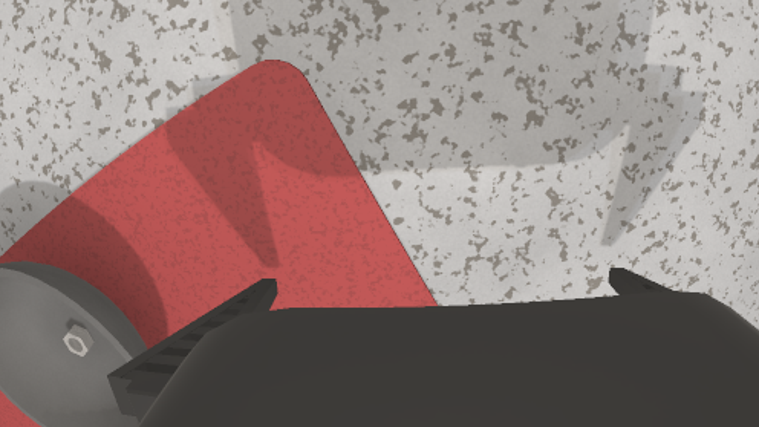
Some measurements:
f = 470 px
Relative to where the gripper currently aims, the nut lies 13.0 cm to the left and 2.9 cm down.
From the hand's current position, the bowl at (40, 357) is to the left.
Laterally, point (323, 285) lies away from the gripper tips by 3.5 cm to the left.
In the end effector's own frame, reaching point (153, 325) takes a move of 9.6 cm to the left, 2.2 cm down and 0.9 cm forward.
